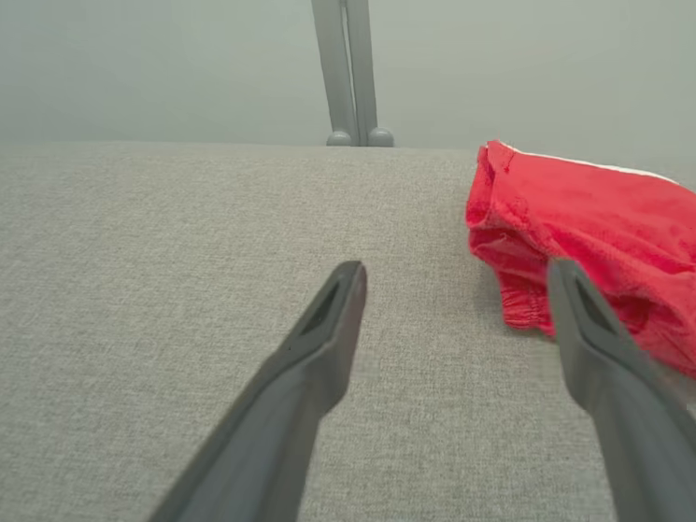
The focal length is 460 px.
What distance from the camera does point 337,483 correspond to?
0.178 meters

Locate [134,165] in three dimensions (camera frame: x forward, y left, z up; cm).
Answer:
(38.0, 15.8, 7.3)

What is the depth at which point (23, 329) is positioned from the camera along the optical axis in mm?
254

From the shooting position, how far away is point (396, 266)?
25.9cm

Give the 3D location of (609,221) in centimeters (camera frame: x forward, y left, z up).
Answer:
(19.3, -11.9, 1.8)

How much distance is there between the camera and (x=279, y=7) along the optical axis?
58.7 centimetres

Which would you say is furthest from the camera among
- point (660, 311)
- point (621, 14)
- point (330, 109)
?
point (330, 109)

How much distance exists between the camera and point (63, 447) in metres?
0.204

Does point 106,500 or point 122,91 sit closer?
point 106,500

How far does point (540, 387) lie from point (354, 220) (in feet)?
0.500

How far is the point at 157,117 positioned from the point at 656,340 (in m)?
0.704

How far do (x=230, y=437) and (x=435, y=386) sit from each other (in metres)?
0.144

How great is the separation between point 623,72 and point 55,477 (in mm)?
688

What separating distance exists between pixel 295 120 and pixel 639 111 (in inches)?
19.46

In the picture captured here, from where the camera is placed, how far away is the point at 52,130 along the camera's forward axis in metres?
0.746

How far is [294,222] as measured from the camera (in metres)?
0.299

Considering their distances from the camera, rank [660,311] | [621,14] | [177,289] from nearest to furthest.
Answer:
[660,311], [177,289], [621,14]

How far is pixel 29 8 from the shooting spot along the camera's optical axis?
0.632 metres

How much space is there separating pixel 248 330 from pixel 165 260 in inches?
3.11

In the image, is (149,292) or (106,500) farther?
(149,292)

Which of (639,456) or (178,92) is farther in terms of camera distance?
(178,92)

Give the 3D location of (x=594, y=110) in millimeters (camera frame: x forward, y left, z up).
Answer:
(598, -350, 215)

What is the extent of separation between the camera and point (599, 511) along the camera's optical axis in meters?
0.158
